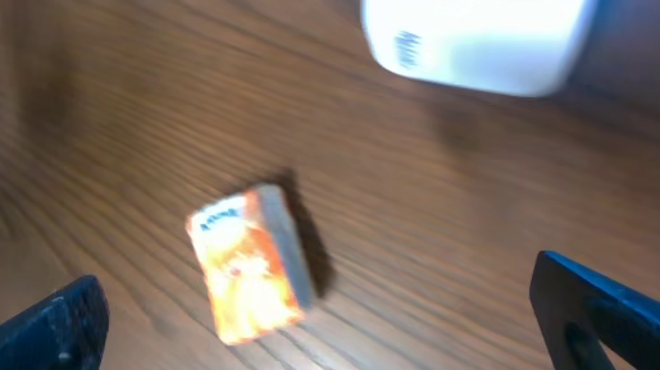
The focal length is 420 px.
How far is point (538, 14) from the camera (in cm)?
15.1
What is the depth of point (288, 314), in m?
0.210
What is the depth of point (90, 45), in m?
0.338
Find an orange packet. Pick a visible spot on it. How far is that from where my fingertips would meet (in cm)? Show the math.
Where the fingertips would meet: pixel (305, 302), depth ≈ 9.5 cm
Orange packet: pixel (240, 228), depth ≈ 22.5 cm
Ahead = object depth − fingertip depth = 22.5 − 9.5 = 13.0 cm
Right of the fingertips ≈ -3.6 cm
Down from the fingertips ≈ 0.8 cm
Total distance = √(ahead² + right² + down²) = √(13.0² + (-3.6)² + 0.8²) = 13.5 cm
